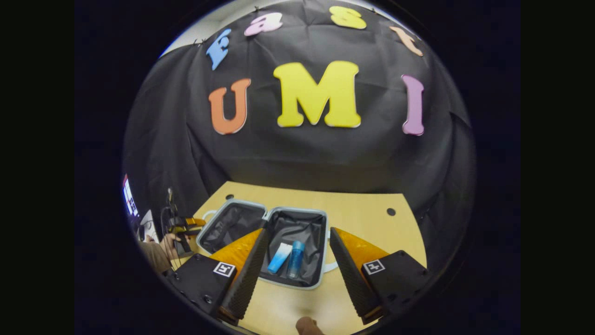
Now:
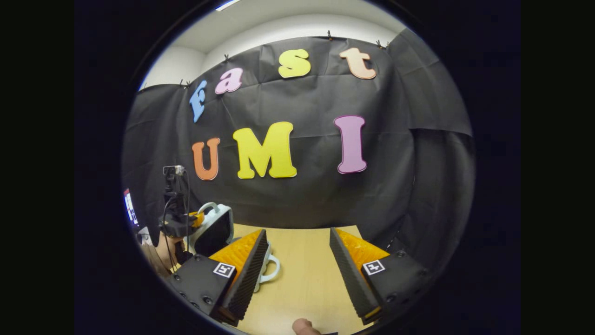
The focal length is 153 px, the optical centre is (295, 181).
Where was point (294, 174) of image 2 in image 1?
[357, 123]
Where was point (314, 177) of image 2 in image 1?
[380, 132]
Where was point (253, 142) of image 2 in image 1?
[304, 80]
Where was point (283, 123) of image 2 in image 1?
[346, 63]
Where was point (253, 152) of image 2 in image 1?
[303, 92]
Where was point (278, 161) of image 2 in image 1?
[338, 105]
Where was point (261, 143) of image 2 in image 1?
[316, 81]
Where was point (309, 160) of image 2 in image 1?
[375, 111]
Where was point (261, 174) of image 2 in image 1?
[313, 120]
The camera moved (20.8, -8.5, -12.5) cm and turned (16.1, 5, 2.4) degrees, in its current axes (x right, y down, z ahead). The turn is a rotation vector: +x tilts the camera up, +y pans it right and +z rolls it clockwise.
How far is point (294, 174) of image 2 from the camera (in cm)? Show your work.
Match in image 1: (357, 123)
Lens distortion: too large to triangulate
Depth ≈ 77.3 cm
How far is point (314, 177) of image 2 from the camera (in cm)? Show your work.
Match in image 1: (380, 132)
Lens distortion: too large to triangulate
Depth ≈ 75.7 cm
